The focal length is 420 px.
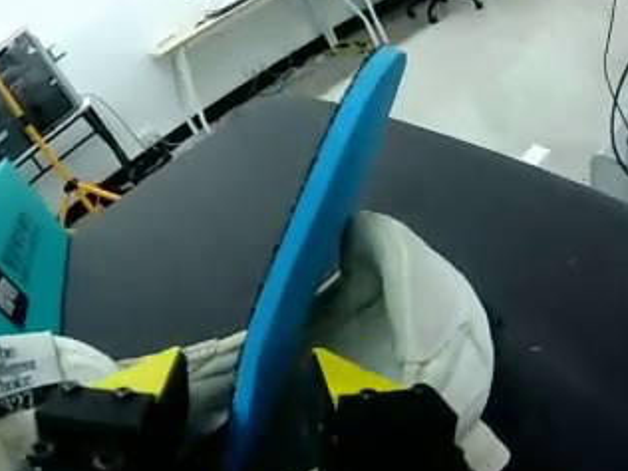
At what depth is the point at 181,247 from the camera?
39.9cm

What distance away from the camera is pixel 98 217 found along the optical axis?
566mm

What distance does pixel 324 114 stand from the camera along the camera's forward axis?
490 mm

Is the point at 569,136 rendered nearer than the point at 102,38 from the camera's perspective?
Yes

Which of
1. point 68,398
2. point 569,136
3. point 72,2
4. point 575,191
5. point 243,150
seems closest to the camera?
point 68,398

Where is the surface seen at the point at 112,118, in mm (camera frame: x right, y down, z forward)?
(-1436, -839, 2671)

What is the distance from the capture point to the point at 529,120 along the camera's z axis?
155.0 centimetres

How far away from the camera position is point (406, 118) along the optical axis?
1973mm

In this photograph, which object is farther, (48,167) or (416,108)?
(48,167)

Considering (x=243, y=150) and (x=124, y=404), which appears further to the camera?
(x=243, y=150)

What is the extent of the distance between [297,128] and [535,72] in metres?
1.837

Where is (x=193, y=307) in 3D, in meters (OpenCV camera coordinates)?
(-0.095, 0.059, 0.323)

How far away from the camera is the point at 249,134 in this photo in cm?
54.3

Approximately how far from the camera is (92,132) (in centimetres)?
264.6

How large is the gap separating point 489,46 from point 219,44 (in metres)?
1.906

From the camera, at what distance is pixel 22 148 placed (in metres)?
2.129

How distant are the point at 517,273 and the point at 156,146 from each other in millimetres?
3066

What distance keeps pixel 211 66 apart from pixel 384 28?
4.656 ft

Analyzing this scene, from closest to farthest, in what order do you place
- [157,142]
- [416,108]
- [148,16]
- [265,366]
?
[265,366], [416,108], [148,16], [157,142]

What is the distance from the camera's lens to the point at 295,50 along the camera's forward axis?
10.329 feet

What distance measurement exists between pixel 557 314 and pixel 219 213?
0.325 metres

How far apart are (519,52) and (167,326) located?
92.02 inches

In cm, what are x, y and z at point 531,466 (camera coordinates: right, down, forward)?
(9.9, 10.2, 14.6)
